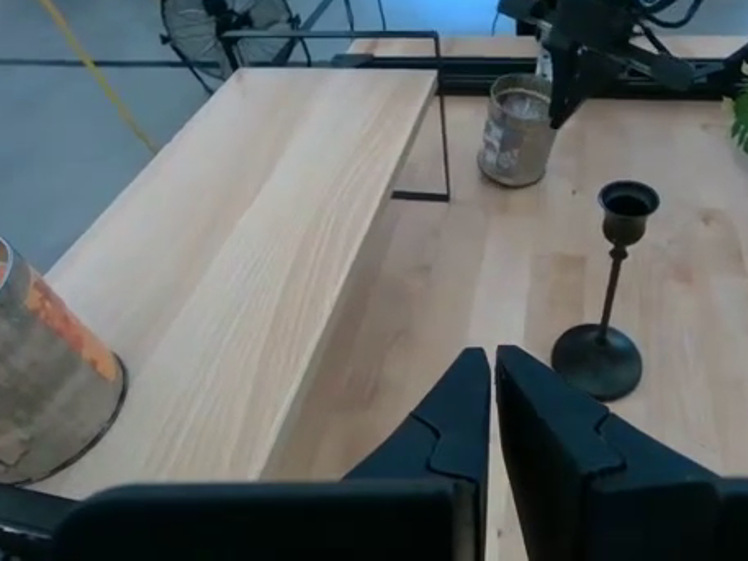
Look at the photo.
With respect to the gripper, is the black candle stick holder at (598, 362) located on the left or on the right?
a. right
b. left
a. right
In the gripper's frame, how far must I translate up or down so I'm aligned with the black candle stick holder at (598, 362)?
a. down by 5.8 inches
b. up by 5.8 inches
a. down by 5.8 inches
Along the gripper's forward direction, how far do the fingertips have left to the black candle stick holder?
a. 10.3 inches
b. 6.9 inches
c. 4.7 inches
a. 10.3 inches
